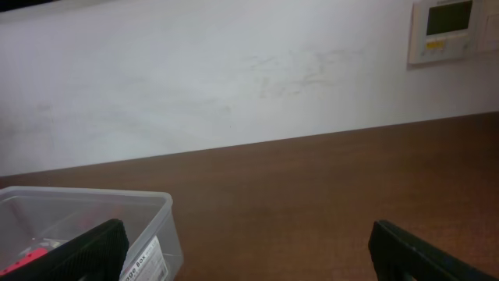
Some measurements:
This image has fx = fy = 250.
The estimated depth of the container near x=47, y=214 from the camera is 382 mm.
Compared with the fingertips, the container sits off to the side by 306 mm left.
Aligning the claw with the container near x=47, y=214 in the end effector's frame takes 306 mm left and 191 mm down.
